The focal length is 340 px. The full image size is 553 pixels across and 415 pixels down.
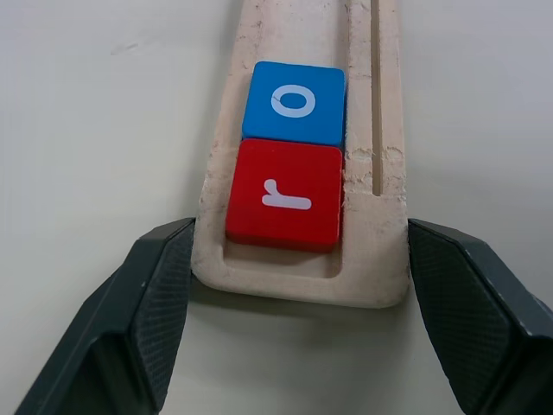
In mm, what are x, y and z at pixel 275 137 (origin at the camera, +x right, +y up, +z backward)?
(0, 22, -104)

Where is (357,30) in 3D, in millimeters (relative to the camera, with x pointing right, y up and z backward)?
(31, 68, -128)

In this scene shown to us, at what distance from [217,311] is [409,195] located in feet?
0.24

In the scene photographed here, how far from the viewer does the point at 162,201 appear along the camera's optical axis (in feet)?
0.38

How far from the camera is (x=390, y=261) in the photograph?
0.09 meters

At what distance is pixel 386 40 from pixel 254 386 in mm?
127

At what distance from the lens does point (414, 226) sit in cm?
9.3

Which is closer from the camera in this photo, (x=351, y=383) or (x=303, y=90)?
(x=351, y=383)

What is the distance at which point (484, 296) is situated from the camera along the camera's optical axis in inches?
2.54

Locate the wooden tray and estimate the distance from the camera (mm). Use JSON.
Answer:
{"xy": [379, 259], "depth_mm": 94}

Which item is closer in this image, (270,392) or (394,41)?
(270,392)

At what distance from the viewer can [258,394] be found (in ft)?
0.29

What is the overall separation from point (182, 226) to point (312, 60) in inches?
3.18

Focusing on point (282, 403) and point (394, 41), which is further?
point (394, 41)

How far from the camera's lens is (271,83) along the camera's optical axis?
0.368ft

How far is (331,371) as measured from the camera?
92mm

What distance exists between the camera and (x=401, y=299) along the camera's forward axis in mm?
92

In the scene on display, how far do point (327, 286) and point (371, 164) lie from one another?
0.134ft
